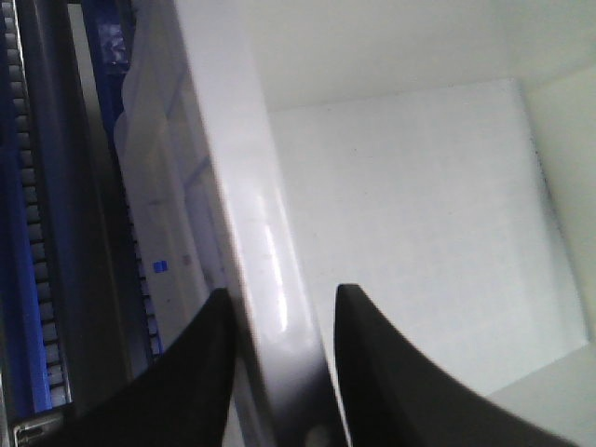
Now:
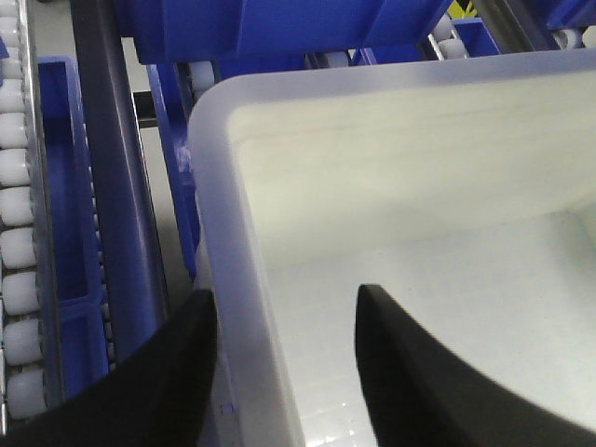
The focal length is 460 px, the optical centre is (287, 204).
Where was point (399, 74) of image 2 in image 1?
out of view
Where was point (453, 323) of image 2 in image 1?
[346, 227]
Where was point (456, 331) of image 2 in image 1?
[349, 234]
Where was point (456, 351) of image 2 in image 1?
[348, 250]
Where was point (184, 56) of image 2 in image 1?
out of view
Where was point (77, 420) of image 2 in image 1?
on the gripper
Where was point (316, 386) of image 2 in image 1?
hidden
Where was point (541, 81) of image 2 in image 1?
out of view
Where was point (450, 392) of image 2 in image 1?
on the gripper
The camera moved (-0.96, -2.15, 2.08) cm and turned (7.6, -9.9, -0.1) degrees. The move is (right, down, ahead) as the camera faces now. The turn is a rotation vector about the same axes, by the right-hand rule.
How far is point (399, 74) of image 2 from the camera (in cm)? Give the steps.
Same point in image 1: out of view, so can't triangulate
Depth ≈ 19.8 cm
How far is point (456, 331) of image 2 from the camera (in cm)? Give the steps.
Same point in image 1: (349, 234)
Lens distortion: small
With the camera's turn undone = (349, 234) rotated by (-7.6, 9.9, 0.1) degrees = (435, 299)
Disparity in y = 299 − 331 = -32 px
Pixels from centre = 299 − 204 = 95 px
Depth = (focal length × move down − pixels from centre × move ahead) / disparity = (460 × (-2.15) − 95 × 2.08) / (-32) = (-989 − 197.6) / (-32) = -1186.6 / (-32) = 37.1 cm
